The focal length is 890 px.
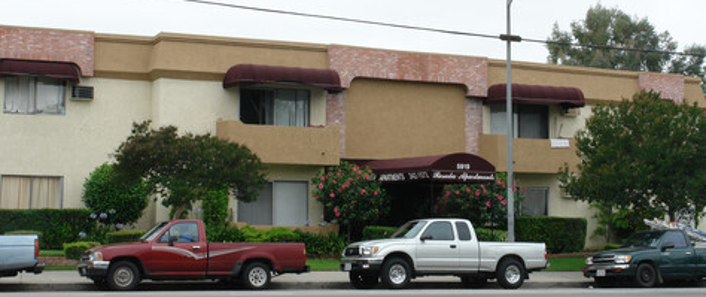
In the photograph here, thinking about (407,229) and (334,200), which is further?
(334,200)

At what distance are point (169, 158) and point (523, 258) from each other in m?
8.86

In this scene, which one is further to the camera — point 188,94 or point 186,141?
point 188,94

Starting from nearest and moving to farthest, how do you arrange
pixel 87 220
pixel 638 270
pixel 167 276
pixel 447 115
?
pixel 167 276
pixel 638 270
pixel 87 220
pixel 447 115

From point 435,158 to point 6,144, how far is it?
42.8 ft

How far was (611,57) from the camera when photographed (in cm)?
5696

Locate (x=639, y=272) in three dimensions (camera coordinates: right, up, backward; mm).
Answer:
(6985, -3014, -21955)

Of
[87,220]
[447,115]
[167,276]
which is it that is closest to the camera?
[167,276]

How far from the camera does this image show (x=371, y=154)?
30.7 metres

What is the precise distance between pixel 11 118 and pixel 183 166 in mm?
8048

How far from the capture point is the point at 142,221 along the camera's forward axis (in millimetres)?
28372

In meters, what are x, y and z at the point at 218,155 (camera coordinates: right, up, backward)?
(-3.37, -0.19, -22.19)

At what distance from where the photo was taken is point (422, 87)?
3154cm

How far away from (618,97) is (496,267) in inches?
638

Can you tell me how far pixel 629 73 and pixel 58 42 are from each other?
21114 mm

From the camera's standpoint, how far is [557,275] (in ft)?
80.3

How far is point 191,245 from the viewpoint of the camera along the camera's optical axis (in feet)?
60.7

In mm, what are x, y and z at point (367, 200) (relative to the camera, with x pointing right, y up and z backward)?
(443, -1642, -28104)

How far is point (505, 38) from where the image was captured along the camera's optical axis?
955 inches

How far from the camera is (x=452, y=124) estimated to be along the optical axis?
31.9 meters

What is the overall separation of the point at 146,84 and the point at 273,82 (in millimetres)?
4105

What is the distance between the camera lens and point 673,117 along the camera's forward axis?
2508 centimetres

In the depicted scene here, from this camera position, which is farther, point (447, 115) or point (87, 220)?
point (447, 115)
